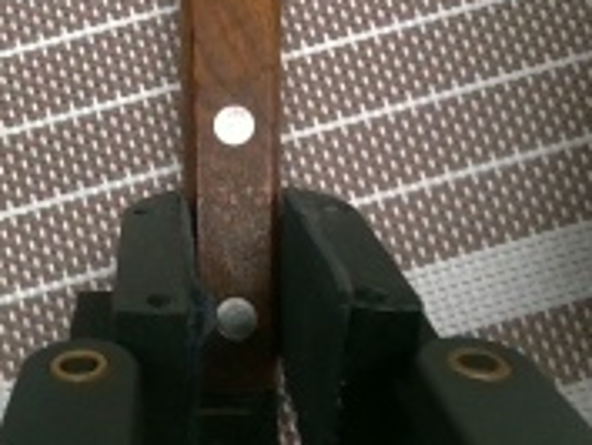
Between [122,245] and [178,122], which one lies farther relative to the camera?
[178,122]

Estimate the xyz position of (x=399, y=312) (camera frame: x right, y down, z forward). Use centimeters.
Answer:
(1.0, 0.9, 7.7)

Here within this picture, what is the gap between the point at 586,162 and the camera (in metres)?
0.12

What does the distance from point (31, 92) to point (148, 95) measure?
19mm

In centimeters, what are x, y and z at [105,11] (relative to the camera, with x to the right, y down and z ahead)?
(-3.1, -3.4, 11.4)

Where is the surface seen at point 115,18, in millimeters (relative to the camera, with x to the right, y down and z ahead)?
(-29, -33, 115)

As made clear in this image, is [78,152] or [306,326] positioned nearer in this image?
[306,326]

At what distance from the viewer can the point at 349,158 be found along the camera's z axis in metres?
0.12

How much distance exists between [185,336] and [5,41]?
0.07m

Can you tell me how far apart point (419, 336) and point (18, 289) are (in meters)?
0.06

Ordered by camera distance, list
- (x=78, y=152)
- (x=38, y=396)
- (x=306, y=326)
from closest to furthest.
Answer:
(x=38, y=396)
(x=306, y=326)
(x=78, y=152)

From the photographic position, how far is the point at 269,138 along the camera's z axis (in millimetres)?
95

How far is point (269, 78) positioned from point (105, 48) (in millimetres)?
34

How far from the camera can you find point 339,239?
0.286 feet

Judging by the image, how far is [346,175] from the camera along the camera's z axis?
0.12 metres

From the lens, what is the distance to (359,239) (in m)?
0.09

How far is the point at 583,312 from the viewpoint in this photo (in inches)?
4.66

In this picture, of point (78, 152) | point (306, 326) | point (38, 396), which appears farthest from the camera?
point (78, 152)

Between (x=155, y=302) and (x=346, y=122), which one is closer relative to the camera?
(x=155, y=302)

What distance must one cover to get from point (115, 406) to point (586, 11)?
10.0cm

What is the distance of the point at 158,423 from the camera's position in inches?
2.95

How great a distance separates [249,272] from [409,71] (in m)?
0.05

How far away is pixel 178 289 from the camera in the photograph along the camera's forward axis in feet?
0.25
